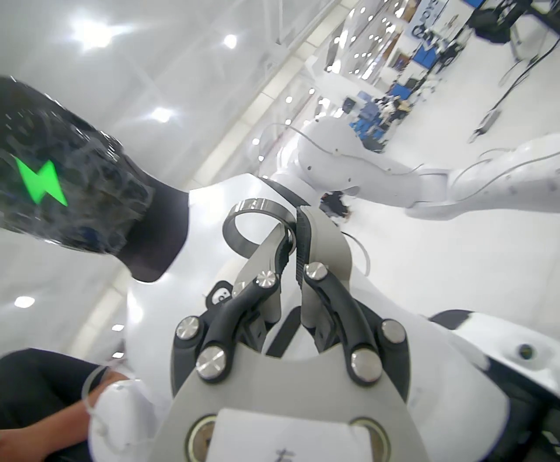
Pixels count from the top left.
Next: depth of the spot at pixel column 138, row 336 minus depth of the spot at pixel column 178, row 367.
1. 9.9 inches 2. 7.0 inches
2
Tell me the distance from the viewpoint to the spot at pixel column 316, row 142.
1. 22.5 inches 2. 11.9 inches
2
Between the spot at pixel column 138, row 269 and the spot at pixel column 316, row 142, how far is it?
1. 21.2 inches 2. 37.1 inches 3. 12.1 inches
3
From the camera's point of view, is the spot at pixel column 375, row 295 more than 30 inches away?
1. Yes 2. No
2
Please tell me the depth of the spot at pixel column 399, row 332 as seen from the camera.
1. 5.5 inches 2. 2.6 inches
2
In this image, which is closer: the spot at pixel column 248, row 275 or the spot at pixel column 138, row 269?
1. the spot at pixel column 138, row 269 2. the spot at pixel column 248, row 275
2
